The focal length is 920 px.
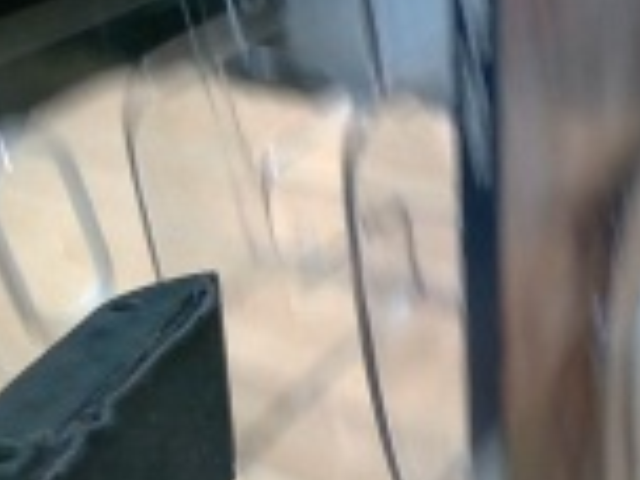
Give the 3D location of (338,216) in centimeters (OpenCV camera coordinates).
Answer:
(1.2, -1.2, 47.5)

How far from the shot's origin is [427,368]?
1.191 feet

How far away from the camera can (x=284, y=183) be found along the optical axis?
0.516m

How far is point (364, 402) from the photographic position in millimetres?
355

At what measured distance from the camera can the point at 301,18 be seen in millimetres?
363

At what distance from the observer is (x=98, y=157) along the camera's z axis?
373mm

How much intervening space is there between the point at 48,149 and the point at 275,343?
11.8 cm

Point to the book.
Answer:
(608, 242)

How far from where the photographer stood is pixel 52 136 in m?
0.353

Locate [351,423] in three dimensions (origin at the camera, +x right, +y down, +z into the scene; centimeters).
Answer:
(1.3, 6.9, 34.8)

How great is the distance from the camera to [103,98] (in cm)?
36.8

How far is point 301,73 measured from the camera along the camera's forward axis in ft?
1.224
